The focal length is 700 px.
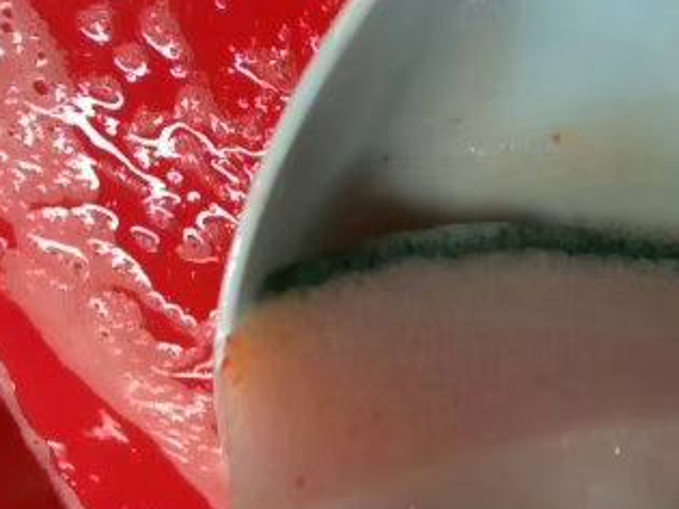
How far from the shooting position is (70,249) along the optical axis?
13.0 cm

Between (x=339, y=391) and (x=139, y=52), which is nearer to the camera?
(x=339, y=391)

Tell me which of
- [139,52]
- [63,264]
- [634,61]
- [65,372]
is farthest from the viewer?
[65,372]

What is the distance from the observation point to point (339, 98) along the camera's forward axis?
0.283ft

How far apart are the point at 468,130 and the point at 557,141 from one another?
0.037 feet

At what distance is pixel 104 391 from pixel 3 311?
0.03m

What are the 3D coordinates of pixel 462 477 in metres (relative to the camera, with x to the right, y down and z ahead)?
(0.013, 0.024, 0.073)

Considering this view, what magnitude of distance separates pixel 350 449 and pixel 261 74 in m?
0.05

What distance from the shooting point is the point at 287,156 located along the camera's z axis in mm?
88

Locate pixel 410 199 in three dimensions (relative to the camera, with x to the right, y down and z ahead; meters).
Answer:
(0.010, -0.007, 0.092)

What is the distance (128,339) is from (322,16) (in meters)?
0.08

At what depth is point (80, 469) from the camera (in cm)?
17.9

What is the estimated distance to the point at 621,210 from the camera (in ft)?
0.29

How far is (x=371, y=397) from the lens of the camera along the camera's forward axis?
80 mm

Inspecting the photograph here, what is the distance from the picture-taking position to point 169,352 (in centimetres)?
14.3

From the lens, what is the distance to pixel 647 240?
0.288 ft

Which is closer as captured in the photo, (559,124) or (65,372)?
(559,124)

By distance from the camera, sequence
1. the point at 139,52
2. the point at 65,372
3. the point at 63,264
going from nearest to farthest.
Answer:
1. the point at 139,52
2. the point at 63,264
3. the point at 65,372

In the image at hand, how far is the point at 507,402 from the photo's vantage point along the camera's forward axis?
0.247ft

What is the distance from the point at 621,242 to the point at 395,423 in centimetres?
3.8

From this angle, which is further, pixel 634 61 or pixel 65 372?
pixel 65 372

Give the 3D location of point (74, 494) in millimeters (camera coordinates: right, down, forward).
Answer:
(-65, 60, 187)

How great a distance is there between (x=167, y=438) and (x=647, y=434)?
116mm
